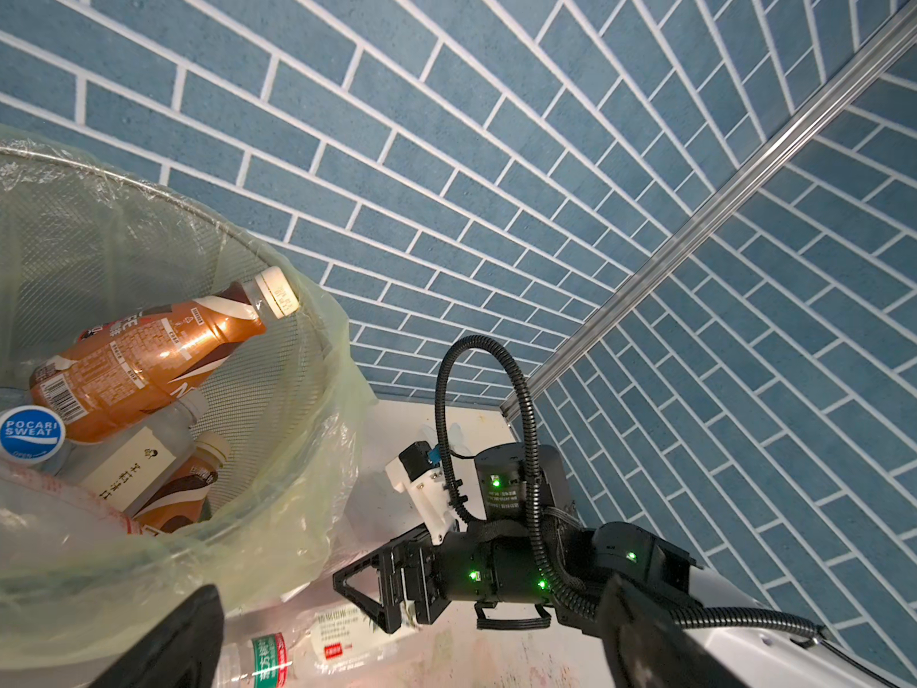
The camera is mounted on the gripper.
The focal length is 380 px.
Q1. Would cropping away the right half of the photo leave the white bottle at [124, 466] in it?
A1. yes

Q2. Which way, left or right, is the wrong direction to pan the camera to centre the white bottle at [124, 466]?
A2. right

